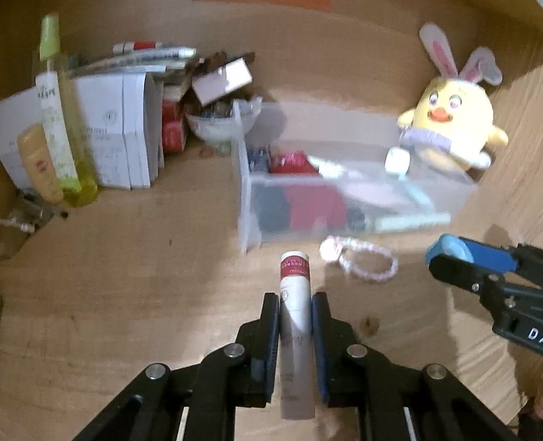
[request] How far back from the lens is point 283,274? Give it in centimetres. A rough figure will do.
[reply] 13 centimetres.
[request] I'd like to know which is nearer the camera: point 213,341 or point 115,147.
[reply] Point 213,341.
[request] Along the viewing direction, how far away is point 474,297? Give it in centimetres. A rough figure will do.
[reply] 20 centimetres.
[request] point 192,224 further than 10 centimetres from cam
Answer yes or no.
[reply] Yes.
